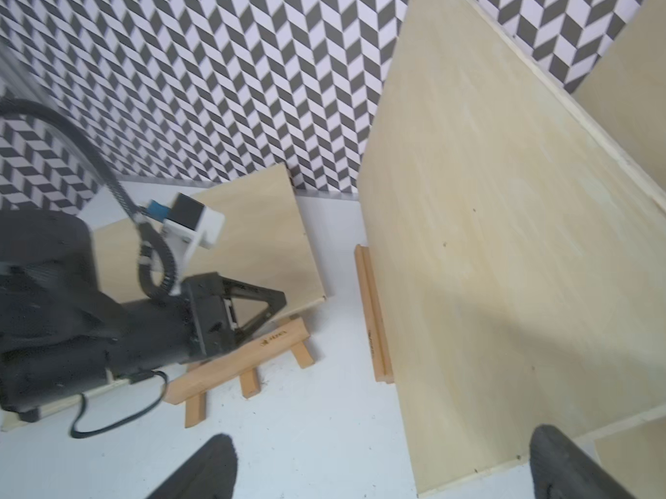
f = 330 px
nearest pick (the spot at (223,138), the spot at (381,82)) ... The spot at (381,82).
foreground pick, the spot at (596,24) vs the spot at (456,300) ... The spot at (456,300).
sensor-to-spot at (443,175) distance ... 262 millimeters.
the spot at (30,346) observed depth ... 218 millimeters.
